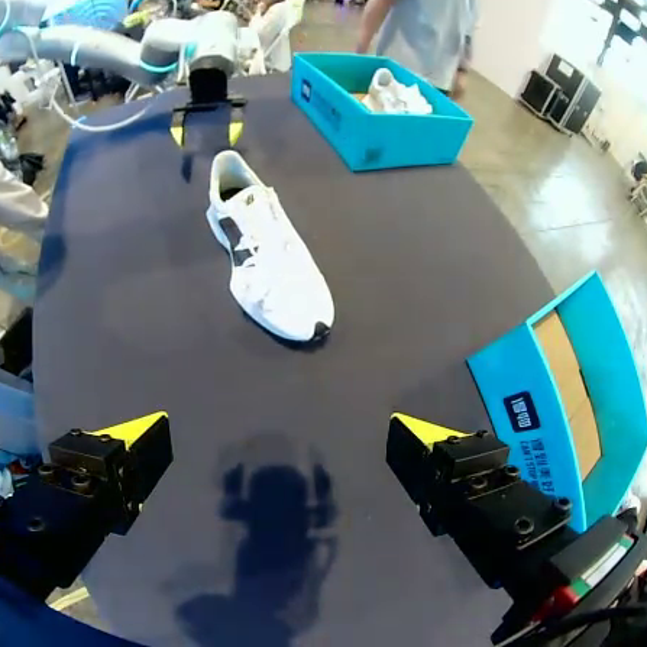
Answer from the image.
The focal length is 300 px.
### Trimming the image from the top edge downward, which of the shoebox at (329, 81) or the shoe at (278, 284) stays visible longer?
the shoe

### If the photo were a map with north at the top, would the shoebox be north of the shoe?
yes

